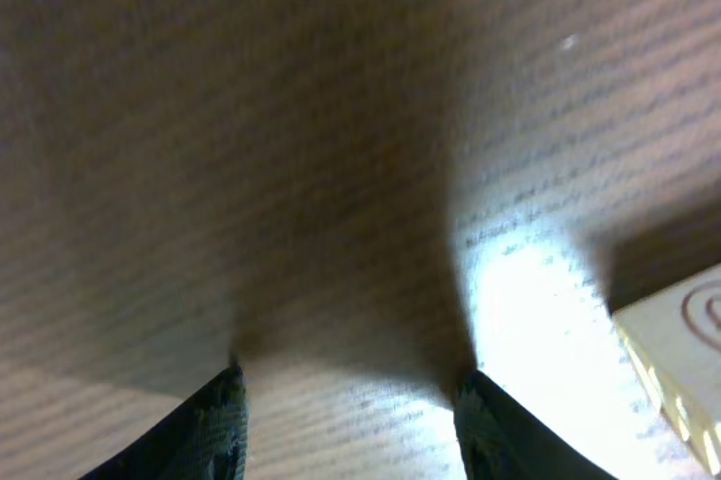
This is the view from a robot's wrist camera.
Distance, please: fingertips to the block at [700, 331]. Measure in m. 0.067
